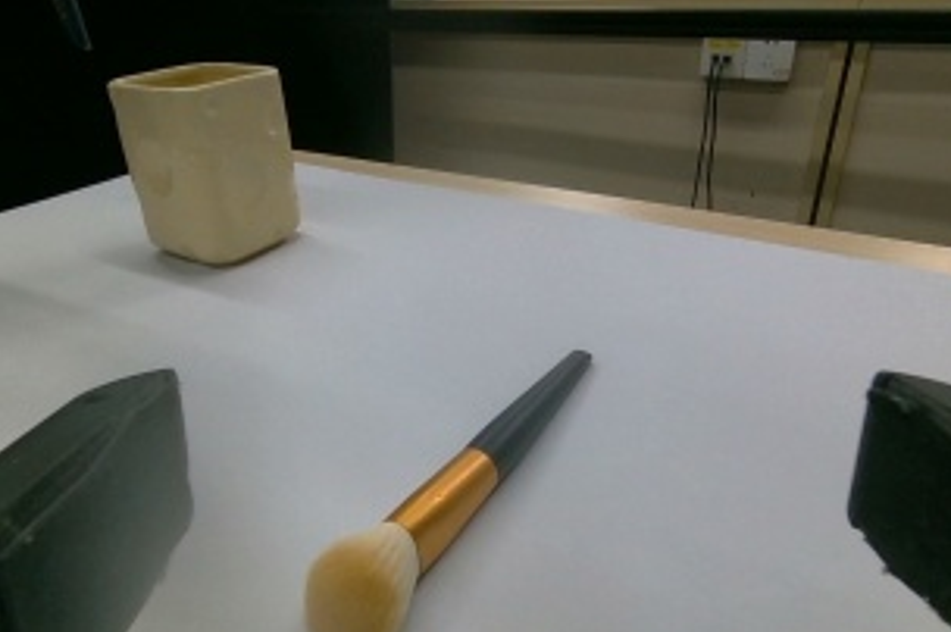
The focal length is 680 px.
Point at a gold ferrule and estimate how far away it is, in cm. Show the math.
Pixel: (439, 508)
Opposite edges: (426, 485), (465, 525)
Size in pixels = sqrt((465 - 426)^2 + (525 - 485)^2) = 56 px
Actual size ≈ 1.8 cm
Distance from the camera = focal length * actual size / size in pixels = 680 * 1.8 / 56 = 21.9 cm
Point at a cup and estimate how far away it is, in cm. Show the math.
Pixel: (201, 114)
Opposite edges: (131, 178), (288, 150)
Size in pixels = sqrt((288 - 131)^2 + (178 - 150)^2) = 159 px
Actual size ≈ 9.7 cm
Distance from the camera = focal length * actual size / size in pixels = 680 * 9.7 / 159 = 41.5 cm
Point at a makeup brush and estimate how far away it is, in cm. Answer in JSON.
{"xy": [367, 574], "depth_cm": 18.0}
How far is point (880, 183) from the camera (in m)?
1.303
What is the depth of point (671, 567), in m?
0.206
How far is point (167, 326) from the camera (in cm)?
36.0
